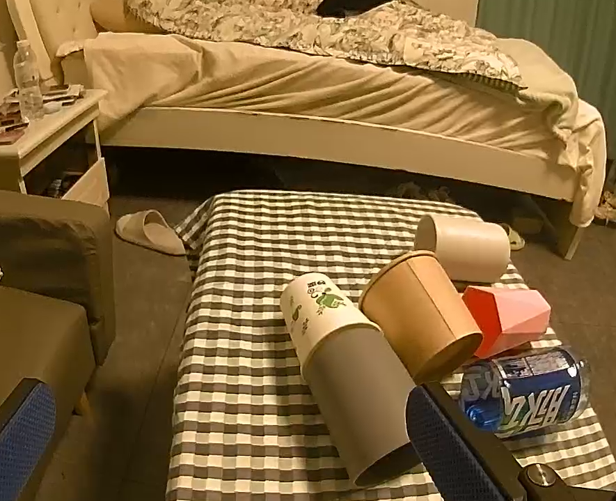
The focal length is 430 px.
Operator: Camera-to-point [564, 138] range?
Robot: 1.24 m.
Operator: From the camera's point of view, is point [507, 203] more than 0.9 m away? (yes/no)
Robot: Yes.
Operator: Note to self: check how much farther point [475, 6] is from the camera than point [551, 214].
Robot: 0.69 m.
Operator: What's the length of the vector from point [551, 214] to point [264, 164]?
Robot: 1.27 m.
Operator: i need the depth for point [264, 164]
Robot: 1.75 m.
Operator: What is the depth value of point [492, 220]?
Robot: 1.62 m.
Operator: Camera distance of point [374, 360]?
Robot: 0.29 m.
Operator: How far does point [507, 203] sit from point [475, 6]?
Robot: 1.54 m.
